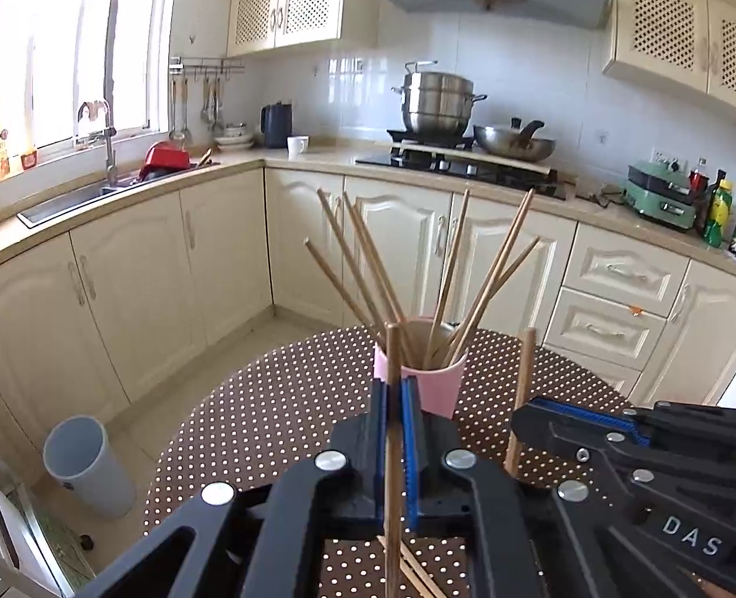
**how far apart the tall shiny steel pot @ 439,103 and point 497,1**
Close to 49.8cm.

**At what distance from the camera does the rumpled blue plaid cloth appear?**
This photo doesn't show any rumpled blue plaid cloth.

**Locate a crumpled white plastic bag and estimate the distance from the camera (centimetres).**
I can't see the crumpled white plastic bag here.

